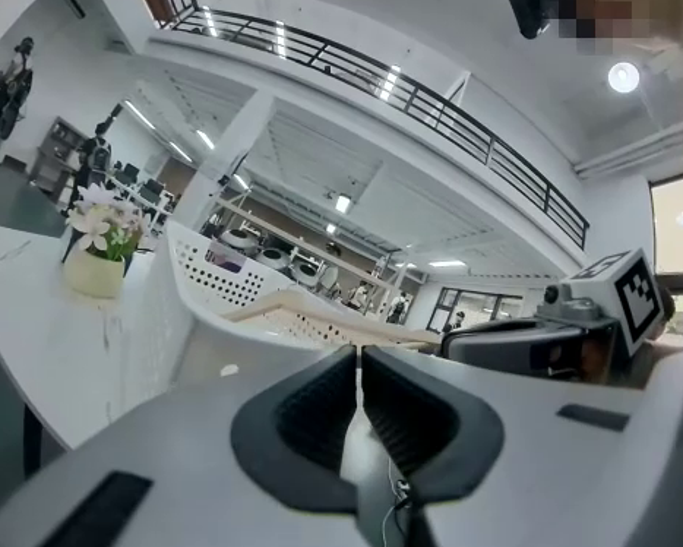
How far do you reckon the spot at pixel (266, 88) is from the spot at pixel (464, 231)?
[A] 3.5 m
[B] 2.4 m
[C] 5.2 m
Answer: [A]
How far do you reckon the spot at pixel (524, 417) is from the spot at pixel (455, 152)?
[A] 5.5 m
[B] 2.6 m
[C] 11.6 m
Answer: [B]
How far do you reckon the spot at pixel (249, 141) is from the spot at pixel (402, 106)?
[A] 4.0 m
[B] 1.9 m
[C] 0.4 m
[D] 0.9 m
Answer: [B]
